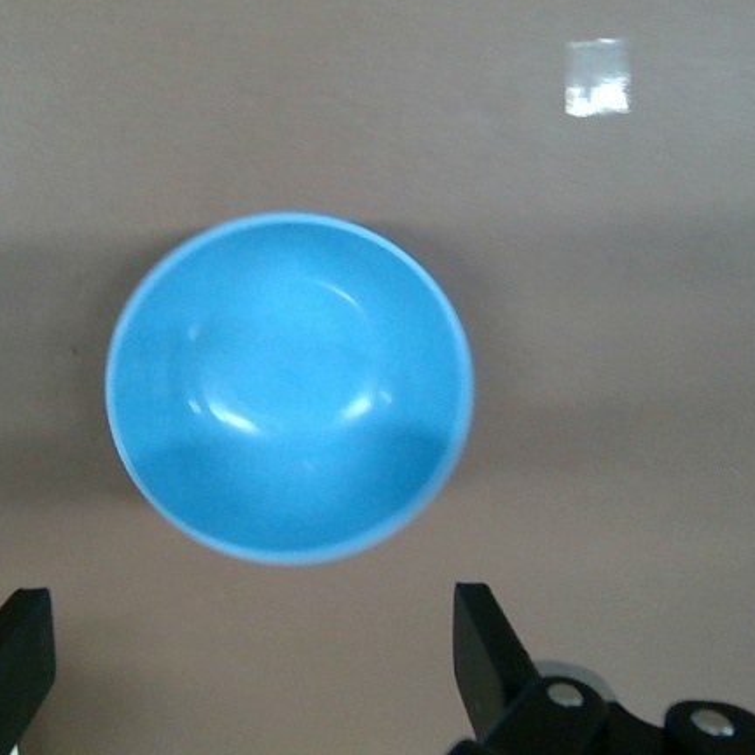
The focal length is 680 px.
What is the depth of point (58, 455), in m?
0.308
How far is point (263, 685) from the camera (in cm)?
34.2
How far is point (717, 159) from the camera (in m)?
0.293
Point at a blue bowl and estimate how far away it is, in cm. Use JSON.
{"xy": [290, 369], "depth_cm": 29.4}
